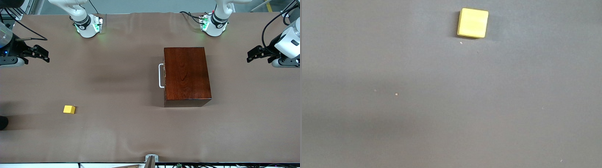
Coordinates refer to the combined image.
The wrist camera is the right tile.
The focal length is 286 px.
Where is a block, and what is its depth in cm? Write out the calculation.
Location: (473, 23)
Edges: (457, 22), (487, 25)
Size in the image = sqrt((487 - 457)^2 + (25 - 22)^2) = 30 px
Physical size: about 5.7 cm
Distance from the camera = focal length * physical size / size in the image = 286 * 5.7 / 30 = 54.3 cm
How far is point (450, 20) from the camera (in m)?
0.578
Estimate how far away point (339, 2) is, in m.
0.572
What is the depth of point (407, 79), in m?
0.597
